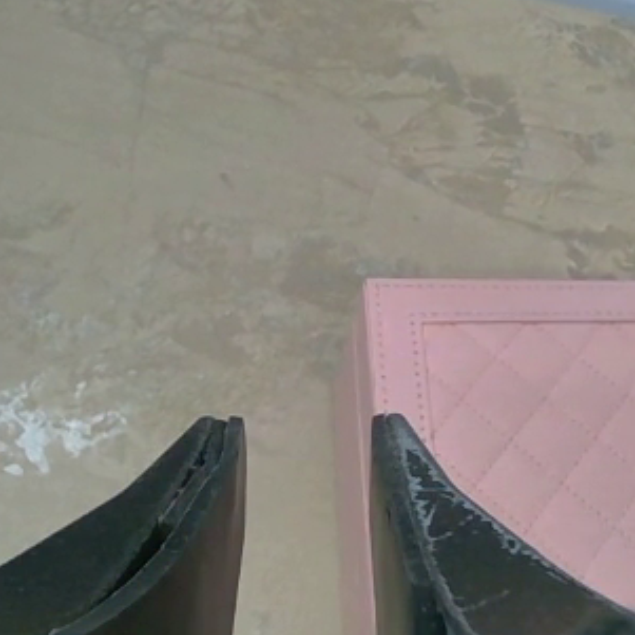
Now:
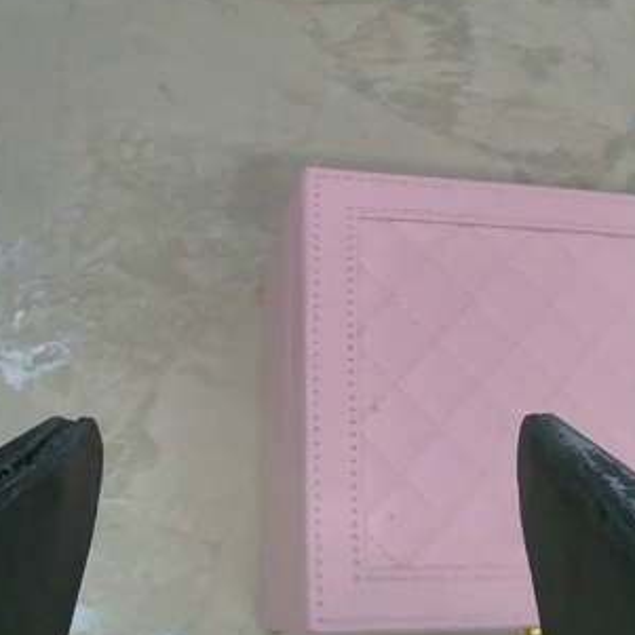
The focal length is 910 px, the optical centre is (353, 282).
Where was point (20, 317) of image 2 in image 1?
[81, 388]
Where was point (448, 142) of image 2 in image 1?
[499, 222]
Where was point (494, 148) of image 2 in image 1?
[546, 228]
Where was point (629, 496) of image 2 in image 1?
on the gripper
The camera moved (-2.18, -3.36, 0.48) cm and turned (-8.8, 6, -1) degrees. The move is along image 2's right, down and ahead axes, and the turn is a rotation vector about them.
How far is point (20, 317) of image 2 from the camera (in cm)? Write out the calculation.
Match in image 1: (81, 388)
Lens distortion: small
Corrected for the turn = (81, 388) rotated by (8.8, -6, 1) degrees = (-25, 243)
Shift in y = 243 − 317 = -74 px
Pixels from centre = 243 − 282 = -39 px
Depth = (focal length × move down − pixels from centre × move ahead) / shift = (910 × (-3.36) − (-39) × 0.48) / (-74) = (-3057.6 − (-18.72)) / (-74) = -3038.88 / (-74) = 41.1 cm
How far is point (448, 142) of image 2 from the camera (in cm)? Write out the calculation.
Match in image 1: (499, 222)
Lens distortion: small
Corrected for the turn = (499, 222) rotated by (8.8, -6, 1) degrees = (407, 82)
Shift in y = 82 − 142 = -60 px
Pixels from centre = 82 − 282 = -200 px
Depth = (focal length × move down − pixels from centre × move ahead) / shift = (910 × (-3.36) − (-200) × 0.48) / (-60) = (-3057.6 − (-96)) / (-60) = -2961.6 / (-60) = 49.4 cm
